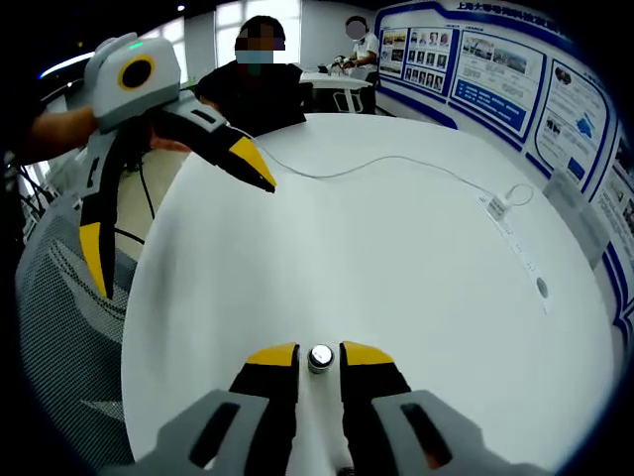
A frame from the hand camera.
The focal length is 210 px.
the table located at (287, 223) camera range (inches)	9.9
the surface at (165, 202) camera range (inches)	11.0
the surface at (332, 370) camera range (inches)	5.8
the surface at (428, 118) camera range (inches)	90.5
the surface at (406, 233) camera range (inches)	9.8
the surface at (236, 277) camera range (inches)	7.9
